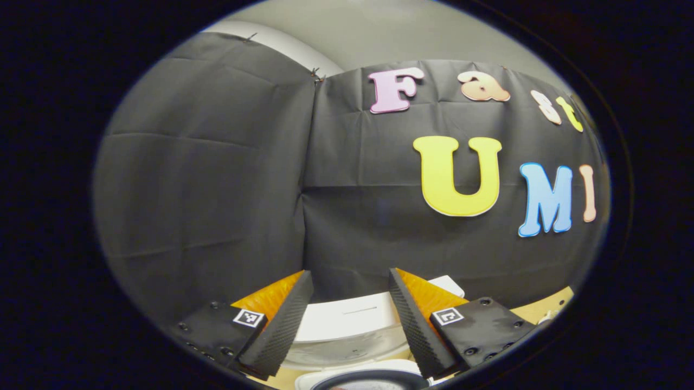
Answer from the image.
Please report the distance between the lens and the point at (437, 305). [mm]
76 mm.
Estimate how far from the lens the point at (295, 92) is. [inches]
31.4 in.
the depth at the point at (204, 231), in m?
0.433 m.
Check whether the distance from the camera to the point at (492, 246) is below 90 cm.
Yes.
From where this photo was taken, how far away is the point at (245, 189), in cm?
59.6 cm.
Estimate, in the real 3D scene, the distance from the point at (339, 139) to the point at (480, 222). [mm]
753 mm.
